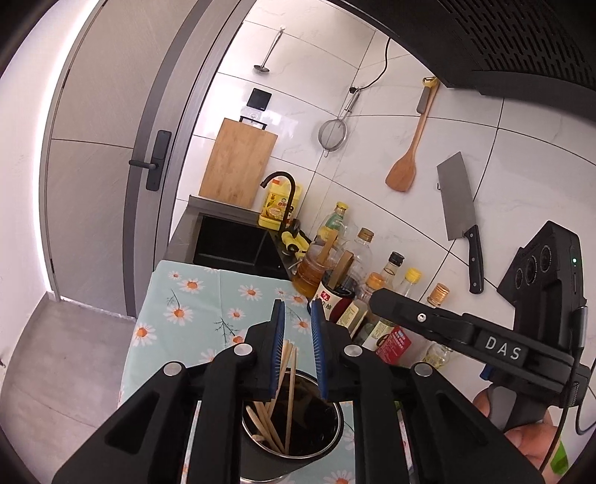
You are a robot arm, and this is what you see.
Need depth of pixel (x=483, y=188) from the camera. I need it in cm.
Estimated at 33.6 centimetres.
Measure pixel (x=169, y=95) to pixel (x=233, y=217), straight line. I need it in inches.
It's about 25.9 inches.
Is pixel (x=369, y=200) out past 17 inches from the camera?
Yes
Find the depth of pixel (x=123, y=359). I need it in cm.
Its depth is about 92.2 centimetres.
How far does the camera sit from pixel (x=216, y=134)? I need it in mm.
Depth: 860 millimetres.
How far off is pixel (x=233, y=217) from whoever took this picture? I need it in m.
That's 1.002 metres.
